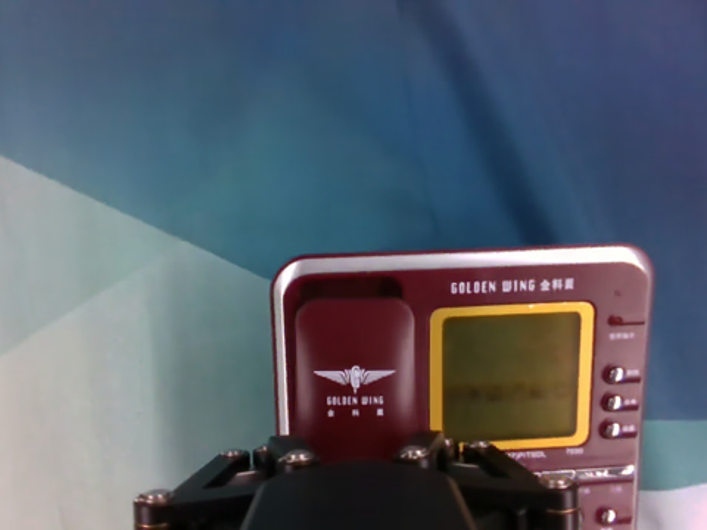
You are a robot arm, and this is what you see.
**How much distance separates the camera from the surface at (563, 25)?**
I'd estimate 36.6 centimetres.

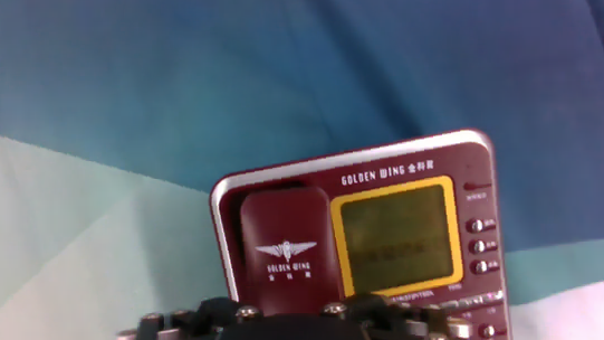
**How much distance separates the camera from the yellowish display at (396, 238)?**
I'd estimate 28.5 centimetres.

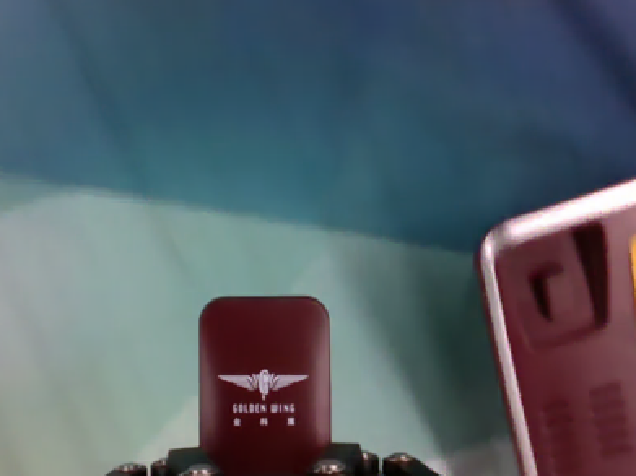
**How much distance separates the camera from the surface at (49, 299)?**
I'd estimate 39.3 centimetres.

